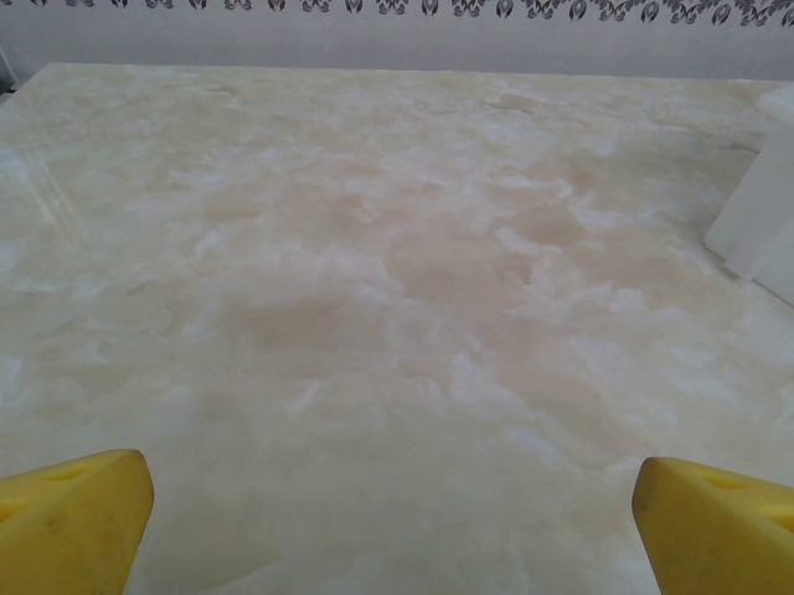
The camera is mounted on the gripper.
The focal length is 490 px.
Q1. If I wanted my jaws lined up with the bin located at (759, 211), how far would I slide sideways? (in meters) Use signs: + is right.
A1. +0.167

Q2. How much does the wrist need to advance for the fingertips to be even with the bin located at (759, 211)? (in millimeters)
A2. 147

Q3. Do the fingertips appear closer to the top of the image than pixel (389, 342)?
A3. no

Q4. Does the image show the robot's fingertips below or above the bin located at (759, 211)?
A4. below

